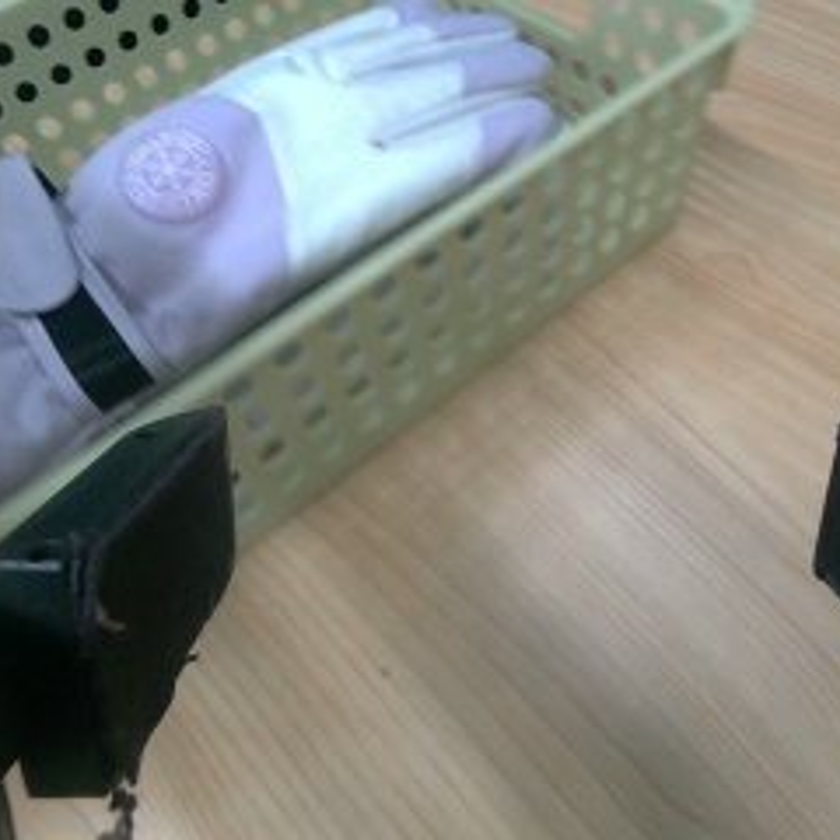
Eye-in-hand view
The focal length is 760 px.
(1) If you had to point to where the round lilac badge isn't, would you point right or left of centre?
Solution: right
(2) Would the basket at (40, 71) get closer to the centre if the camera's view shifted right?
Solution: no
